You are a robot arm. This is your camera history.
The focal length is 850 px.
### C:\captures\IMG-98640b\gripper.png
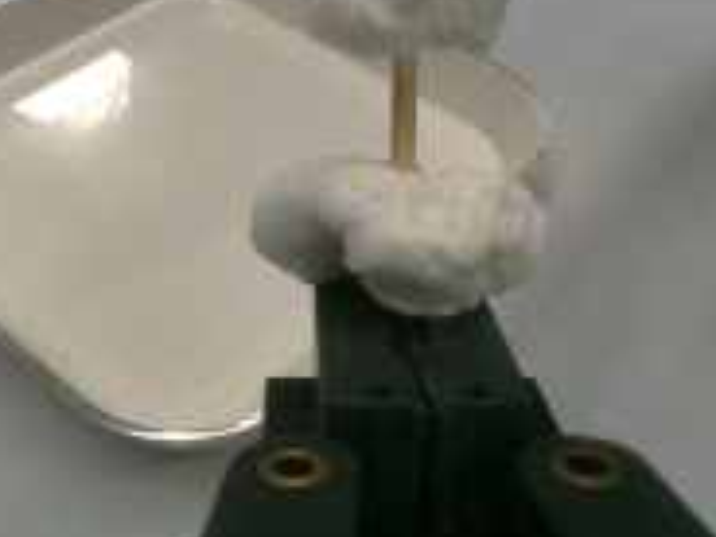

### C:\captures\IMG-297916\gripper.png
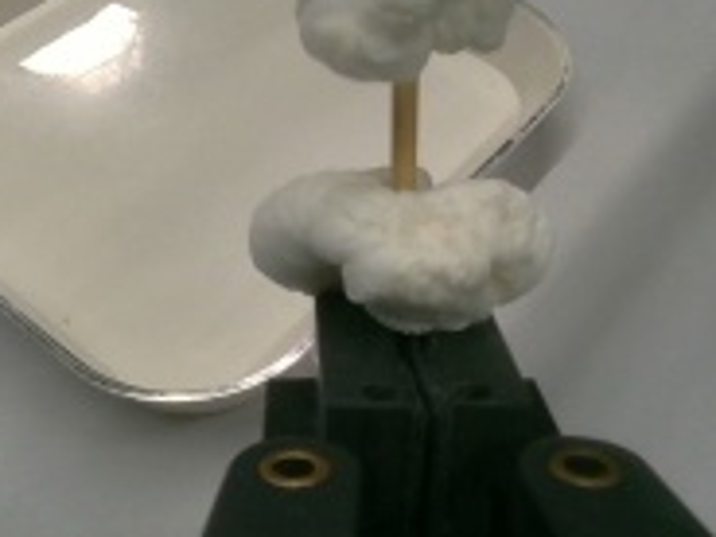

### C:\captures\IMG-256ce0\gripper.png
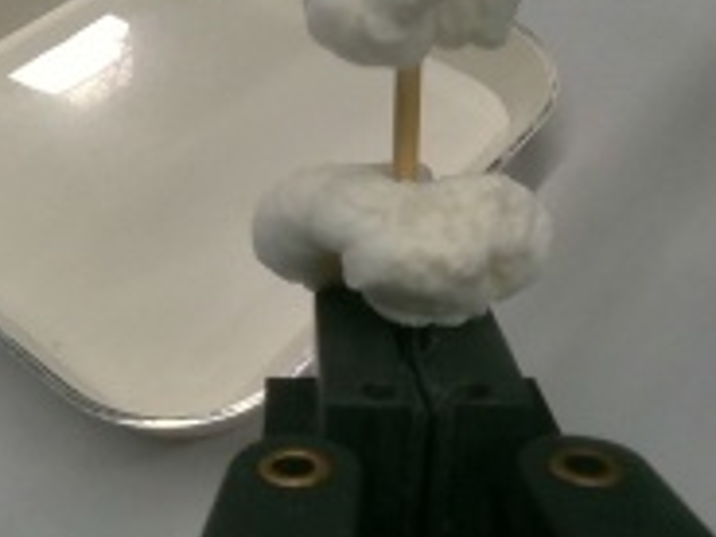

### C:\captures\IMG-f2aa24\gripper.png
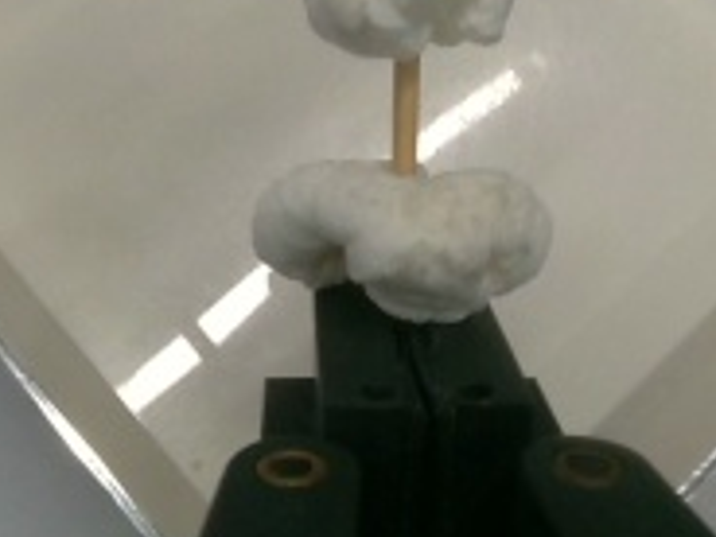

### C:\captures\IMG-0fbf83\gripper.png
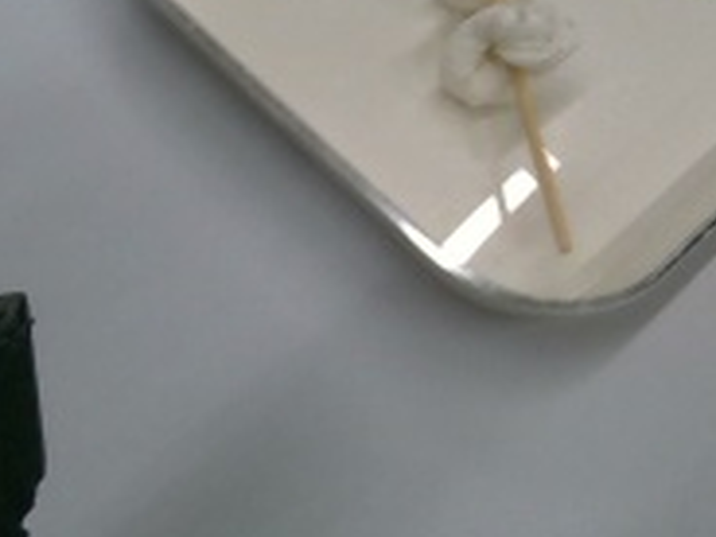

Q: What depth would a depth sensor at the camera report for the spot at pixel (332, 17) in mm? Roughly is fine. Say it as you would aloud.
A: two hundred millimetres
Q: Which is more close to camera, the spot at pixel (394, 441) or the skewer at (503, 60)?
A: the spot at pixel (394, 441)
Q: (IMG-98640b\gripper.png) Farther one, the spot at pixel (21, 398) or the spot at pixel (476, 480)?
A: the spot at pixel (21, 398)
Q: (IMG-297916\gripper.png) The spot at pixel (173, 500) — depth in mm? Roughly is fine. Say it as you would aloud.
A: one hundred fifty-five millimetres
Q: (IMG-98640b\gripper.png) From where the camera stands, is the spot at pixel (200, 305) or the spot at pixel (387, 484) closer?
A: the spot at pixel (387, 484)
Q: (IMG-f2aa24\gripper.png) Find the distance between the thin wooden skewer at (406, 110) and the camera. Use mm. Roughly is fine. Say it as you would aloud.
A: one hundred seven millimetres
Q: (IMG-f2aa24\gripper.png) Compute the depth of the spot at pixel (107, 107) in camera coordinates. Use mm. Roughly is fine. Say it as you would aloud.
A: one hundred forty-three millimetres
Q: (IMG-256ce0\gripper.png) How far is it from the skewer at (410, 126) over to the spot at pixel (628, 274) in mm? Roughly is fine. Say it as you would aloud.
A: one hundred six millimetres
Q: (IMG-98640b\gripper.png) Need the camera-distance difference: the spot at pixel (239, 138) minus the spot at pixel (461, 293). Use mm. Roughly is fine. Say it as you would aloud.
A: one hundred forty-one millimetres
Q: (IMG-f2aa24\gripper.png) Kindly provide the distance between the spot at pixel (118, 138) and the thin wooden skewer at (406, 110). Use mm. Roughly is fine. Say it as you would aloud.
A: fifty-eight millimetres
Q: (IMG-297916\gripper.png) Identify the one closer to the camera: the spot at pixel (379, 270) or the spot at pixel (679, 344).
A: the spot at pixel (379, 270)
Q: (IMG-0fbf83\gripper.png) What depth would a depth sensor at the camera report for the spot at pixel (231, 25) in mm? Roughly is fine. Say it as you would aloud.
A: one hundred ninety-five millimetres
